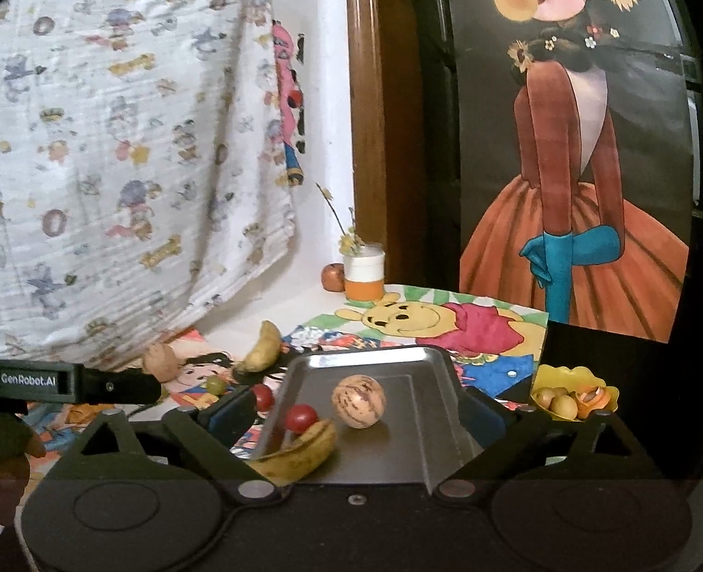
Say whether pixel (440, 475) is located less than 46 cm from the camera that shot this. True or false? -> true
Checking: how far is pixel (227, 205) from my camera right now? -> about 54.1 cm
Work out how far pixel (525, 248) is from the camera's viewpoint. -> about 74.2 cm
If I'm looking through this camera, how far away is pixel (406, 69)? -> about 70.4 cm
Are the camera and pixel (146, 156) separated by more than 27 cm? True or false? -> true
